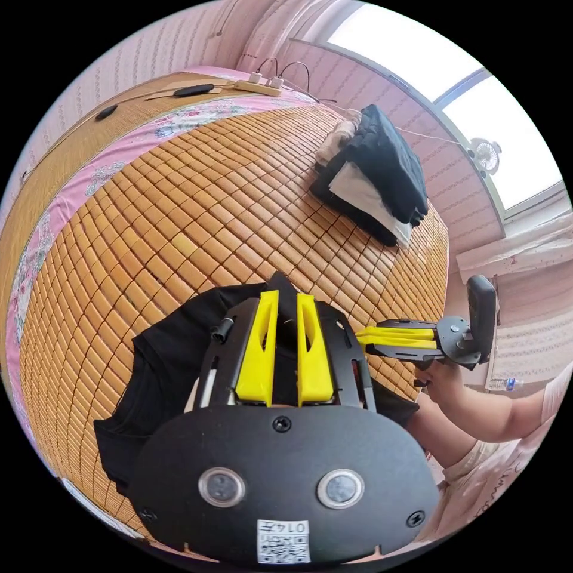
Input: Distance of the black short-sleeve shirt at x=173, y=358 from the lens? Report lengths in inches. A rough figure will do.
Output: 7 in
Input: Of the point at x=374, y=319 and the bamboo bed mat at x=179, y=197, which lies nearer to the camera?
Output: The bamboo bed mat at x=179, y=197
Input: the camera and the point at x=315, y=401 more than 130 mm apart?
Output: No
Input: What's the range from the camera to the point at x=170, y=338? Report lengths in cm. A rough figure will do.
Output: 18 cm
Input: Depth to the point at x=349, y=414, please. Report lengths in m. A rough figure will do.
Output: 0.05 m
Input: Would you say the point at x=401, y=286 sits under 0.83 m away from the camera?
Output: Yes
